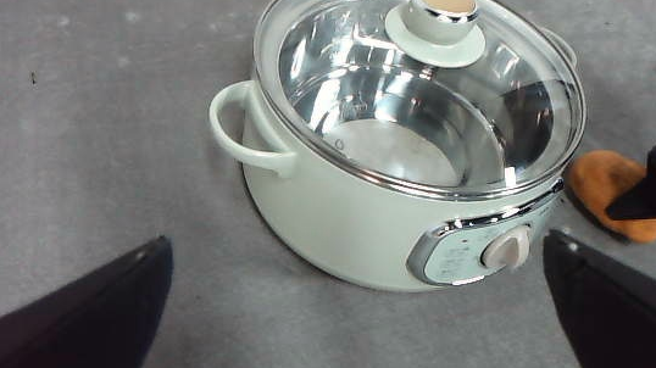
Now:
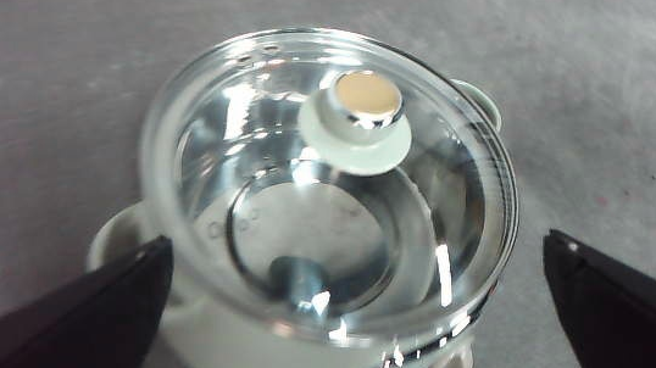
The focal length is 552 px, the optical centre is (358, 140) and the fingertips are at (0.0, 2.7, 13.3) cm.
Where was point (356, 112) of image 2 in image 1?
[437, 9]
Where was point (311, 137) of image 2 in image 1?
[398, 37]
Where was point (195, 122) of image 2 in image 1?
[300, 39]
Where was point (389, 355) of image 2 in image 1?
[452, 217]
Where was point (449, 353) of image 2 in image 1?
[507, 234]
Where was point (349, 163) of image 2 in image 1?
[428, 57]
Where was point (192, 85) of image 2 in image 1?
[299, 1]
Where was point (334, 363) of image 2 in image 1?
[402, 218]
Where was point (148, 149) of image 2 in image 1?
[258, 42]
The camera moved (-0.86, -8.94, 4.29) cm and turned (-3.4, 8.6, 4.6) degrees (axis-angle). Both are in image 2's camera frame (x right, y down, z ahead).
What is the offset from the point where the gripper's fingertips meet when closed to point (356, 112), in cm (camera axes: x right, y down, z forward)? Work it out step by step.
Match in image 1: (437, 9)
Lens distortion: small
With the camera's turn undone = (437, 9) rotated by (3.4, -8.6, -4.6) degrees = (342, -28)
Shift in y = -28 − 112 = -140 px
Pixels from centre = -28 − 140 = -168 px
Depth = (focal length × move down − pixels from centre × move ahead) ÷ shift = (552 × (-8.94) − (-168) × 4.29) ÷ (-140) = (-4934.88 − (-720.72)) ÷ (-140) = -4214.16 ÷ (-140) = 30.1 cm
Right of the camera = (x − centre x) × depth ÷ focal length = (356 − 358) × 30.1 ÷ 552 = -0.1 cm
Down from the camera = (y − centre y) × depth ÷ focal length = (112 − 140) × 30.1 ÷ 552 = -1.5 cm
Offset = (right, down, depth) − fingertips = (-0.1, -1.5, 30.1) − (0.0, 2.7, 13.3) = (-0.1, -4.2, 16.8) cm
Is that point where the fingertips would close? no
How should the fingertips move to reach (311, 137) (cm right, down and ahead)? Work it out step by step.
Match in image 1: (398, 37)
Lens distortion: small
With the camera's turn undone = (398, 37) rotated by (3.4, -8.6, -4.6) degrees = (305, 3)
Shift in y = 3 − 137 = -134 px
Pixels from centre = 3 − 140 = -137 px
Depth = (focal length × move down − pixels from centre × move ahead) ÷ shift = (552 × (-8.94) − (-137) × 4.29) ÷ (-134) = (-4934.88 − (-587.73)) ÷ (-134) = -4347.15 ÷ (-134) = 32.4 cm
Right of the camera = (x − centre x) × depth ÷ focal length = (311 − 358) × 32.4 ÷ 552 = -2.8 cm
Down from the camera = (y − centre y) × depth ÷ focal length = (137 − 140) × 32.4 ÷ 552 = -0.2 cm
Offset = (right, down, depth) − fingertips = (-2.8, -0.2, 32.4) − (0.0, 2.7, 13.3) = (-2.8, -2.9, 19.1) cm
Is that point where the fingertips would close? no
